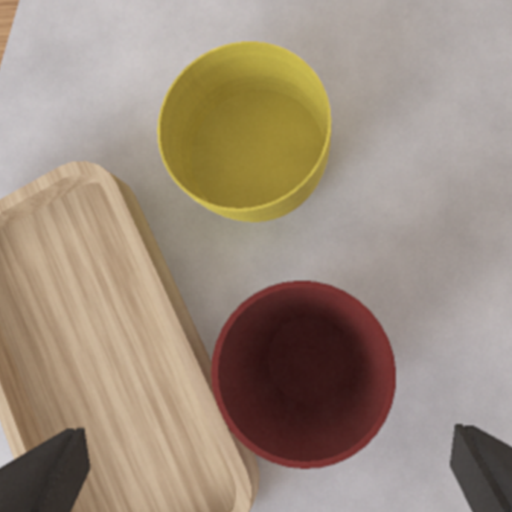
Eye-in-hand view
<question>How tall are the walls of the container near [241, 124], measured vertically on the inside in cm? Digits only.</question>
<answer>4.7</answer>
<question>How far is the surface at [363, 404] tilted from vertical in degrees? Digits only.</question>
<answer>9</answer>
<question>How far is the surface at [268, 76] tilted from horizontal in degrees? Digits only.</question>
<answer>84</answer>
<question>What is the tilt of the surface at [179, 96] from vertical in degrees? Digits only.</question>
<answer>1</answer>
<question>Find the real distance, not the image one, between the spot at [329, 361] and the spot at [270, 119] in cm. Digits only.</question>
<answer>14.9</answer>
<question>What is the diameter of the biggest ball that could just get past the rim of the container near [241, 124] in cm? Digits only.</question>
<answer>8.9</answer>
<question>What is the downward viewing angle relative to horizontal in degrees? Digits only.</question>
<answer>78</answer>
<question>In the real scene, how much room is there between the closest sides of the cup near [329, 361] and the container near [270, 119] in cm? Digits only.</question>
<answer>4.6</answer>
